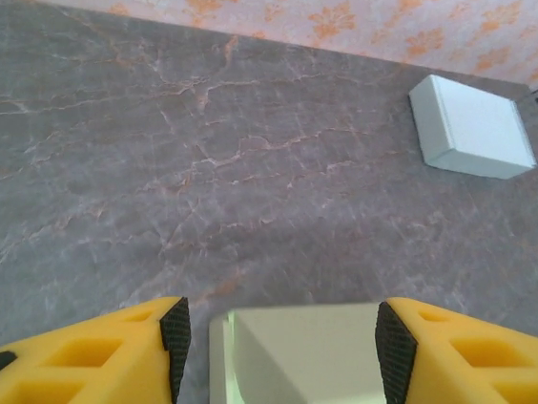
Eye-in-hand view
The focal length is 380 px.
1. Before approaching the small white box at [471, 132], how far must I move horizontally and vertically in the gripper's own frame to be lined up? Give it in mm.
Right: 219 mm, down: 73 mm
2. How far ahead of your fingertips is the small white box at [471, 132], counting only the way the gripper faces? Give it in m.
0.351 m
